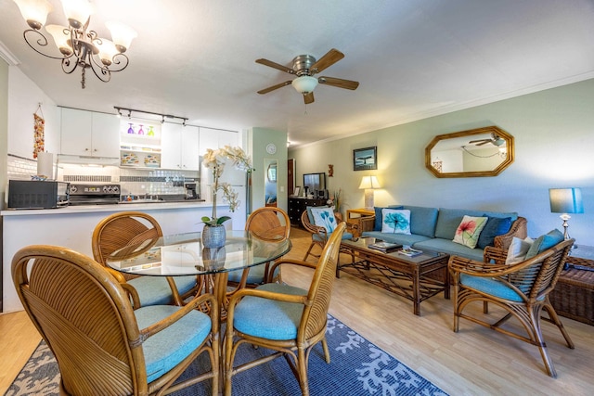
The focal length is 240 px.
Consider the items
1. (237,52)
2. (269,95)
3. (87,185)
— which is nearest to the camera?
(237,52)

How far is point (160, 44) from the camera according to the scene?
2.09 metres

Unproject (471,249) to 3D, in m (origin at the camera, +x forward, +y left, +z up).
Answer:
(2.87, -2.09, -0.61)

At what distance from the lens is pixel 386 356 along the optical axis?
1618mm

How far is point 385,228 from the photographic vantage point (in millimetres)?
3797

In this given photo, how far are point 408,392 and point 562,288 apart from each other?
75.8 inches

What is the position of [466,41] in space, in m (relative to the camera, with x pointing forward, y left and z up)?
(2.08, -1.46, 1.36)

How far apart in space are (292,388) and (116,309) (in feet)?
3.65

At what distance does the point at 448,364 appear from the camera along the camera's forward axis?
1.54 metres

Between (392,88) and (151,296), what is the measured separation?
10.9ft

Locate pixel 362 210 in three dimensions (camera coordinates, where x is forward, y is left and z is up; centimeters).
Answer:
(469, -128, -25)

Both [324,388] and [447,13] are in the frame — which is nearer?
[324,388]

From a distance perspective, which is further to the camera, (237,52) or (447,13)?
(237,52)

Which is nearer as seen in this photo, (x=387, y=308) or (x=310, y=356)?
(x=310, y=356)

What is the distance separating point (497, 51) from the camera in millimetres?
2244

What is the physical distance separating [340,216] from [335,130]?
6.87ft

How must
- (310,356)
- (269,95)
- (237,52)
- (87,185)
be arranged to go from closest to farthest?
(310,356)
(237,52)
(269,95)
(87,185)

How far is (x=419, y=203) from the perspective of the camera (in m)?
4.19

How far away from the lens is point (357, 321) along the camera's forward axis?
207 cm

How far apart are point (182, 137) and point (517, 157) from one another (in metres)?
5.42

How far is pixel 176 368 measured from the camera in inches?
38.5

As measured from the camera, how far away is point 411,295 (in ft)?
8.14

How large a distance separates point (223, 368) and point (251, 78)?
8.92ft
